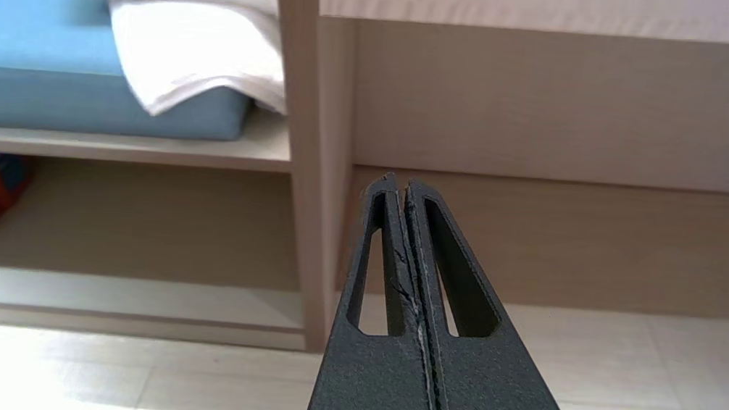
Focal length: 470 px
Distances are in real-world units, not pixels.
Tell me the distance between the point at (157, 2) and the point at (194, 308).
48.5 centimeters

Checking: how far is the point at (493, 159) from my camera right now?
115.1 centimeters

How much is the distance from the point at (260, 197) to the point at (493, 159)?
56.6 centimeters

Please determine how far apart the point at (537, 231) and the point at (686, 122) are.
41.2 centimeters

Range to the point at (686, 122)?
103.7 centimeters

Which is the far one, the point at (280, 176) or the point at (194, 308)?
the point at (280, 176)

